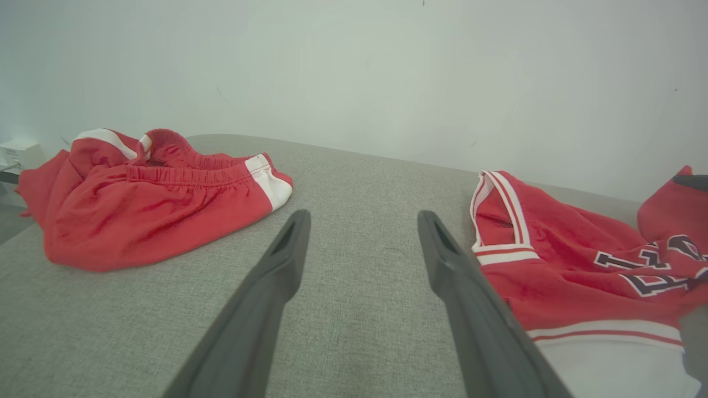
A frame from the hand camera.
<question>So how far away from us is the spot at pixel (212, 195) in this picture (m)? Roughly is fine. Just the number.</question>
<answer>0.26</answer>
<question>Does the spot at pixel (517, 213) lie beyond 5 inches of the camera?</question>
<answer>yes</answer>
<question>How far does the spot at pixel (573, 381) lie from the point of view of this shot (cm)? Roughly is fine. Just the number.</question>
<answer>18</answer>
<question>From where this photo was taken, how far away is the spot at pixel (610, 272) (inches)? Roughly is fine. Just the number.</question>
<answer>8</answer>
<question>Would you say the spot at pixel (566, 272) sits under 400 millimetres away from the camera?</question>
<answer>yes</answer>
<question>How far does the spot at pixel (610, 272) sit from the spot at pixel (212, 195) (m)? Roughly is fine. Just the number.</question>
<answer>0.36</answer>
